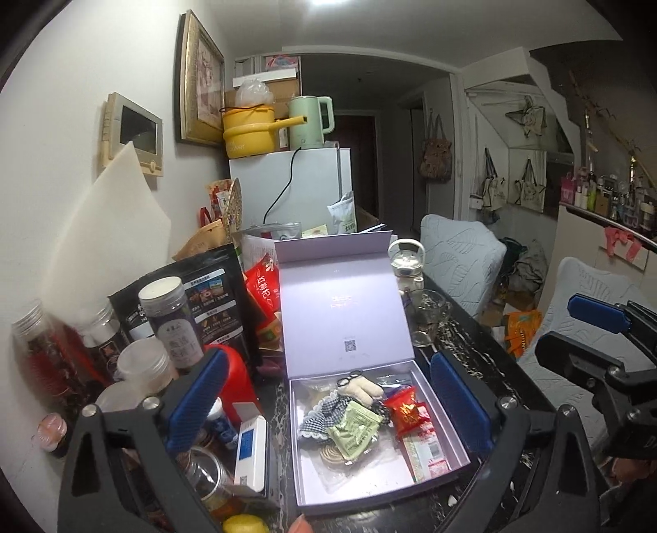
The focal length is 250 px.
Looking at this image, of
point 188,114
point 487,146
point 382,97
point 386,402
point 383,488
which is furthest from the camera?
point 382,97

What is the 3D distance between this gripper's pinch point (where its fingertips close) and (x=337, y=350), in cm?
30.1

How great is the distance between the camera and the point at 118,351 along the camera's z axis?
0.651 ft

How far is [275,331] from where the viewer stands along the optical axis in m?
0.440

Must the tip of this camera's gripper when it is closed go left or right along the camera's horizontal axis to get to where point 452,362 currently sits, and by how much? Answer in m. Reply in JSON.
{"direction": "right", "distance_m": 0.053}

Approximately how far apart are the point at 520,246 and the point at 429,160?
115.5cm

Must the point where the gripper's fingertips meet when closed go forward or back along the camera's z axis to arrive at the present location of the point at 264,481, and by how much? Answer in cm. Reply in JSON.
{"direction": "forward", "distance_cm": 7.6}

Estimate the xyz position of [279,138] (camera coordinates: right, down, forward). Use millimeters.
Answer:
(-223, -639, 1024)

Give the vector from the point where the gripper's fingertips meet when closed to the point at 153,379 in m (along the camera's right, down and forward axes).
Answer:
(-0.164, 0.062, 0.051)

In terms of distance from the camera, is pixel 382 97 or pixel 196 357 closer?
pixel 196 357

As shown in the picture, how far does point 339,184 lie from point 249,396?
919mm

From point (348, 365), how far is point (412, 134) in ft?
10.560

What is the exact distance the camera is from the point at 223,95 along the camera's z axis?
890 mm

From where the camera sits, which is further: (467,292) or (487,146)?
(487,146)

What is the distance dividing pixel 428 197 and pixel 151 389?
2747mm

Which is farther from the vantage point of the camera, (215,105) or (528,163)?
(528,163)

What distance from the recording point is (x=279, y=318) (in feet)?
1.453

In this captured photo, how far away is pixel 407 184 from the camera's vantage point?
3.121 m

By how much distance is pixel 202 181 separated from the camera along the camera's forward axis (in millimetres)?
816

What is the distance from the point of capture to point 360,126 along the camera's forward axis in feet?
11.156

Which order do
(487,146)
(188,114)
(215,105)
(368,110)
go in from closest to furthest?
(188,114), (215,105), (487,146), (368,110)

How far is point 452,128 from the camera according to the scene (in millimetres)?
1655

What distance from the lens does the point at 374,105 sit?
3024 mm

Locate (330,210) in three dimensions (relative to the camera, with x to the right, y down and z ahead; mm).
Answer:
(10, -179, 666)

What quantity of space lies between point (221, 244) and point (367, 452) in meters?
0.381

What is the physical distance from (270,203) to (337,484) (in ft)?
3.230

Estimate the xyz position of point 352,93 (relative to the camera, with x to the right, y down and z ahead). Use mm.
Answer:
(297, -2195, 2409)
